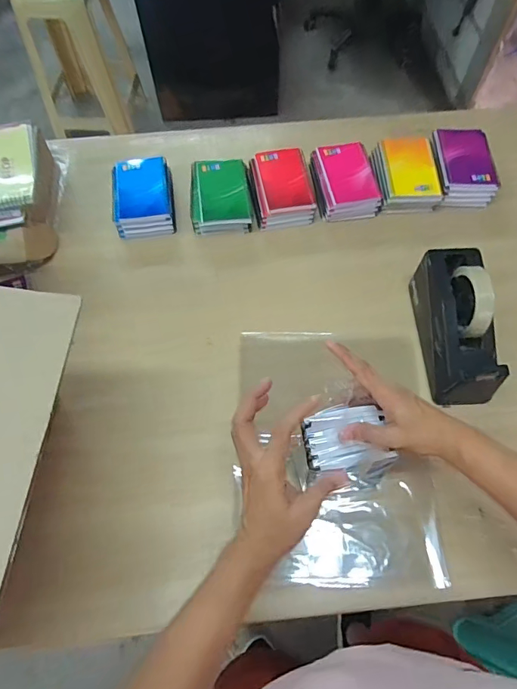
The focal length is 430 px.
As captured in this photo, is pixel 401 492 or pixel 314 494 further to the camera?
pixel 401 492

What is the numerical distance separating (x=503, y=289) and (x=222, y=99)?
85.58 inches

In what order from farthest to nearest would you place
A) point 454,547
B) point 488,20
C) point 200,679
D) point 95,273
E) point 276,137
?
point 488,20 > point 276,137 > point 95,273 > point 454,547 > point 200,679

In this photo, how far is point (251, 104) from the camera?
94.59 inches

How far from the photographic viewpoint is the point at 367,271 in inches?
31.45

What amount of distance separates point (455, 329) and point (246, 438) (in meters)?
0.355

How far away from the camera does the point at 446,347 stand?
58.5 centimetres

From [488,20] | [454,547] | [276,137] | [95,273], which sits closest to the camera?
[454,547]

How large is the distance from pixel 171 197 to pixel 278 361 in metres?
0.363

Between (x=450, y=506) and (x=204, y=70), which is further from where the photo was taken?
(x=204, y=70)

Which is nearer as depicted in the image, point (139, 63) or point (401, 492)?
point (401, 492)

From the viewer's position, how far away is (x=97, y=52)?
1.967 m

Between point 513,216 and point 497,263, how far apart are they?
10.0 centimetres

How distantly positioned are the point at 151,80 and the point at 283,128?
71.55 inches

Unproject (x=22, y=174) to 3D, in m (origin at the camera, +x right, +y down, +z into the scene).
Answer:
(-0.374, -0.270, 0.684)

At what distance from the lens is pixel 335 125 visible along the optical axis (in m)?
0.840

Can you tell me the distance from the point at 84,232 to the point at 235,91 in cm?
198.3

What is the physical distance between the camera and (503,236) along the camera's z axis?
2.446 ft

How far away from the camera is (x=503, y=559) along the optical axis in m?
0.516

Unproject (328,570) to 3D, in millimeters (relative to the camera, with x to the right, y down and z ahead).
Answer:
(84, 272, 520)

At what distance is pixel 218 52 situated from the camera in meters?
2.191

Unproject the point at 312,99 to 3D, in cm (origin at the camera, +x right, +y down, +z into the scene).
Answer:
(30.2, -137.1, 241.4)

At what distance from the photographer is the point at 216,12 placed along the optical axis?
2054 millimetres
